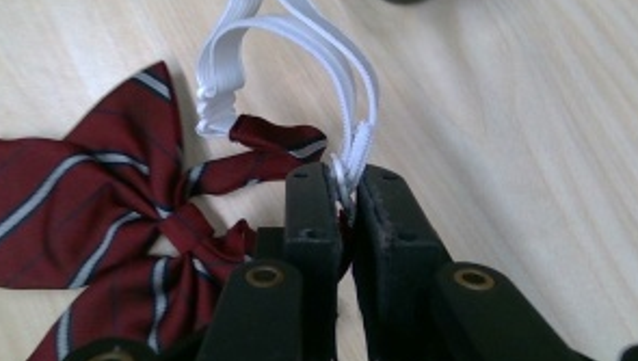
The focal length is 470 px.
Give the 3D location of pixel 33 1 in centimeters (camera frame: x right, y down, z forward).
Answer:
(-12.5, -7.9, 19.6)

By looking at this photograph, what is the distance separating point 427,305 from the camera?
0.242 ft

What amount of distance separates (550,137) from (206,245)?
5.46 inches

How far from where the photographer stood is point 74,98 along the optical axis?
194 mm

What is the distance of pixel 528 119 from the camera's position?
7.38 inches

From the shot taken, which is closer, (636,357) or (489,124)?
(636,357)

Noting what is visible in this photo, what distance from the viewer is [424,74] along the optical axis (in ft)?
0.622

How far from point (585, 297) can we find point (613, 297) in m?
0.010

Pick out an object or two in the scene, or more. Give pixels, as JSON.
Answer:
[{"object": "striped red bow tie", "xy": [104, 221]}]

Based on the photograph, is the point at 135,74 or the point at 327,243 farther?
the point at 135,74

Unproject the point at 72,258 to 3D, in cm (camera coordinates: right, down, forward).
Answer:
(-9.7, 3.1, 18.0)

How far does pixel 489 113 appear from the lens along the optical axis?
188 mm

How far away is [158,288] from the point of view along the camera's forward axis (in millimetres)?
179

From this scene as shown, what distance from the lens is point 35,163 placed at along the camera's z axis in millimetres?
181

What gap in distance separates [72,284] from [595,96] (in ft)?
0.717

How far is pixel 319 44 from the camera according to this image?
105mm

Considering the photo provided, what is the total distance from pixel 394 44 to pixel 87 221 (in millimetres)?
140
